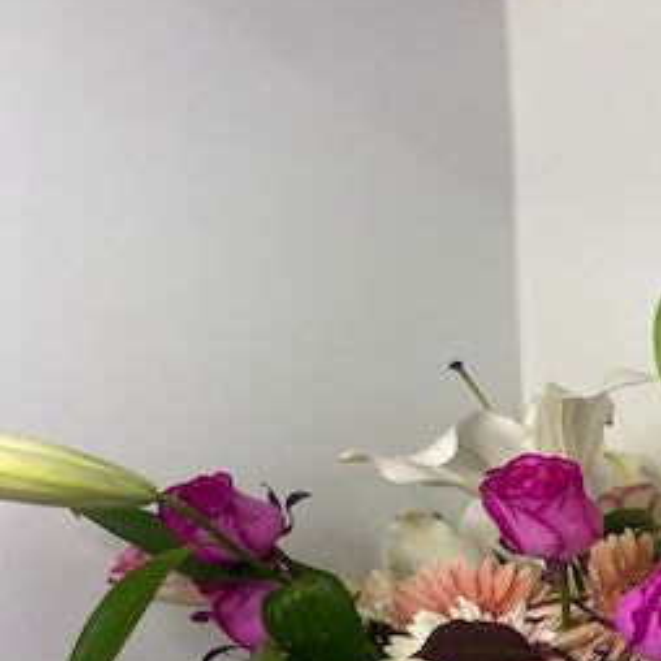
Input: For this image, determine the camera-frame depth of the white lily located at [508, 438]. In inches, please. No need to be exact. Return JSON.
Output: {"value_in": 44}
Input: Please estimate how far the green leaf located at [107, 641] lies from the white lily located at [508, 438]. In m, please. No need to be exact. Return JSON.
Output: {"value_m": 0.25}
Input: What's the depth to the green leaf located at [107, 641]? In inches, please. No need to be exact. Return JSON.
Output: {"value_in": 39}
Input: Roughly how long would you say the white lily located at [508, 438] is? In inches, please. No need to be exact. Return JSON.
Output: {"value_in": 7}
